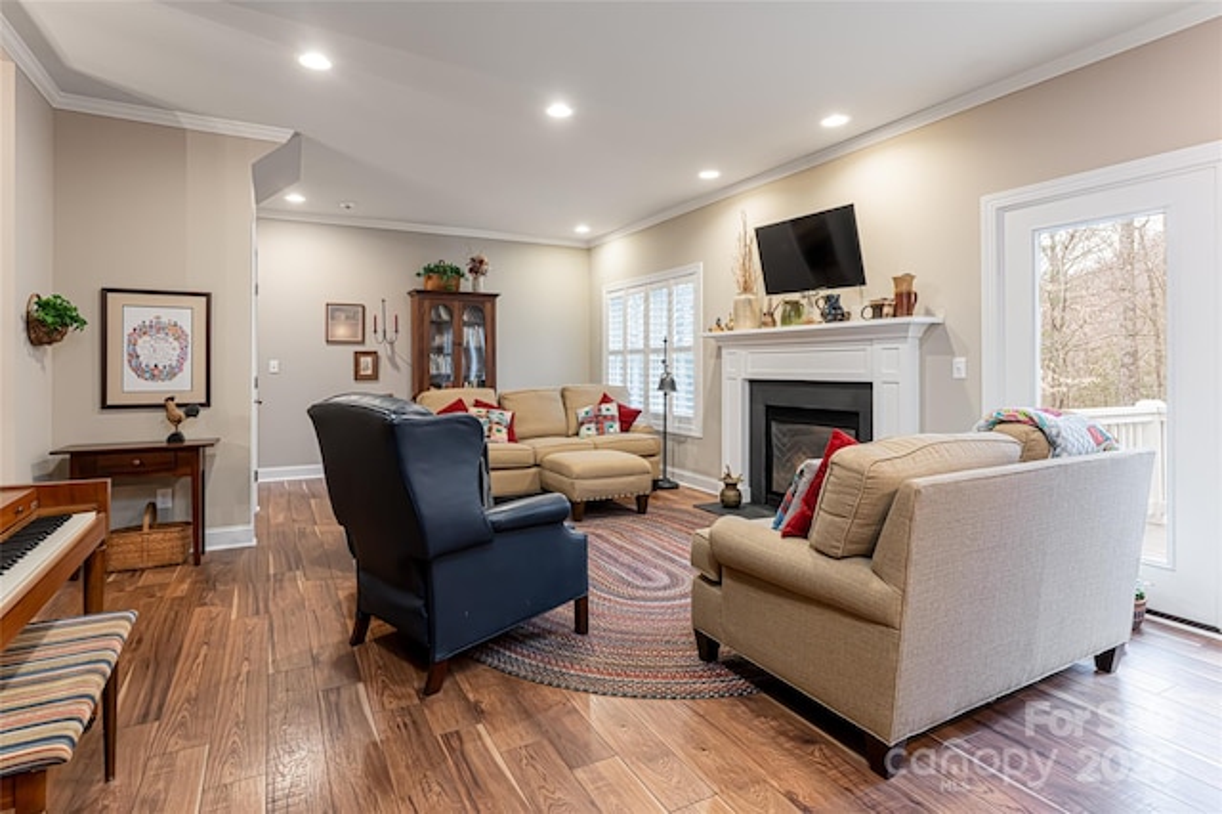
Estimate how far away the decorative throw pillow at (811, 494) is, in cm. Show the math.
Endpoints: (846, 432), (790, 538)
Physical size ≈ 39.6 cm
Size in the image = √((846 - 790)² + (538 - 432)²) = 120 px
Focal length ≈ 630 px
Depth = focal length × physical size / size in the image = 630 × 39.6 / 120 = 207.9 cm
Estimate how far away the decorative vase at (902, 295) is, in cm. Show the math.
Endpoints: (904, 272), (906, 316)
Physical size ≈ 27.4 cm
Size in the image = √((906 - 904)² + (316 - 272)²) = 44 px
Depth = focal length × physical size / size in the image = 630 × 27.4 / 44 = 392.3 cm
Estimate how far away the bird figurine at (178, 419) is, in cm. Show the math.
Endpoints: (173, 396), (173, 444)
Physical size ≈ 29.3 cm
Size in the image = 444 - 396 = 48 px
Depth = focal length × physical size / size in the image = 630 × 29.3 / 48 = 384.6 cm
